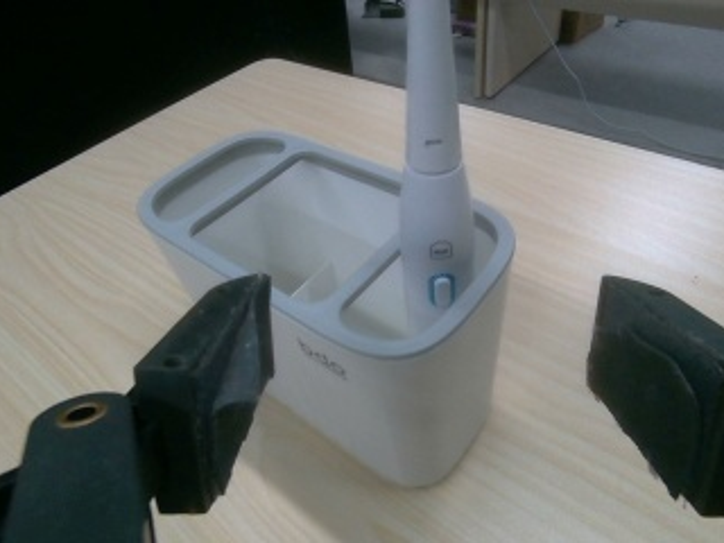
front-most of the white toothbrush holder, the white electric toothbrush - The white electric toothbrush.
